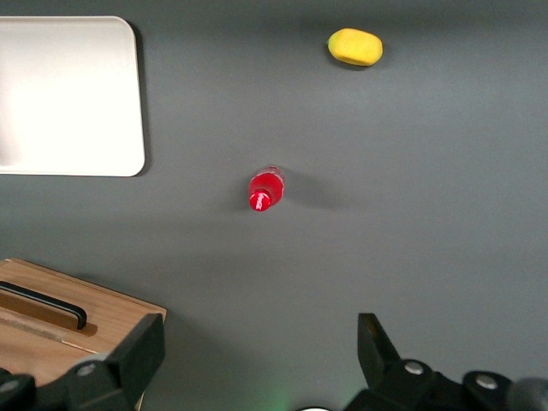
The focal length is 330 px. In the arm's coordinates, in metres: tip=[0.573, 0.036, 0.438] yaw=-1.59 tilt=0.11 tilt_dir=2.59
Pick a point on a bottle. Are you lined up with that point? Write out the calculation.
Bottle: pixel (265, 190)
Spot straight below the gripper: (287, 179)
Error right in the image: about -0.022 m
Error up in the image: about 0.012 m, ignoring height (the point only appears below the landing spot because of the viewpoint)
Image right, in the arm's axes = (cos(yaw), sin(yaw)) = (cos(-1.59), sin(-1.59)) = (-0.019, -1.000)
Image up, in the arm's axes = (-sin(yaw), cos(yaw)) = (1.000, -0.019)
Move = error right * image right + error up * image up = -0.022 * (-0.019, -1.000) + 0.012 * (1.000, -0.019) = (0.012, 0.022) m
New position = tip + move = (0.573, 0.036) + (0.012, 0.022) = (0.585, 0.058) m
Distance to move = sqrt(0.012^2 + 0.022^2) = 0.025 m
Lined up (within 0.02 m)? 0.025 >= 0.02, so no
